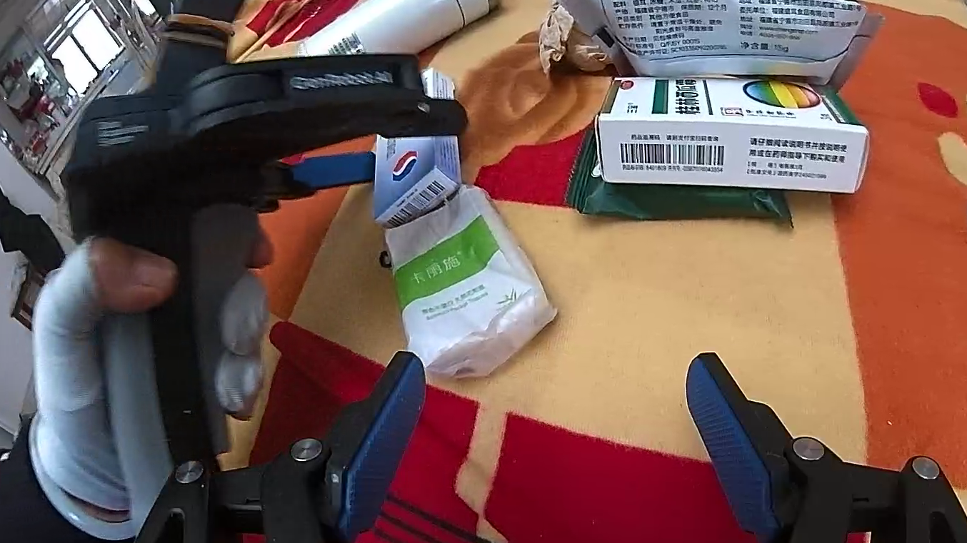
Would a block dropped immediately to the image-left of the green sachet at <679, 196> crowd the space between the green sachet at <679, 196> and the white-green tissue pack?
yes
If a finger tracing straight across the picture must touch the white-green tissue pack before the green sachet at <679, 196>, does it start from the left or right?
left
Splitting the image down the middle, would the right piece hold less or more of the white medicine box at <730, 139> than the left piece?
more
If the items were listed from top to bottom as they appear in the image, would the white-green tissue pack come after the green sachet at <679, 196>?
yes
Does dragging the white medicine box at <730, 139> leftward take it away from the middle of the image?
no
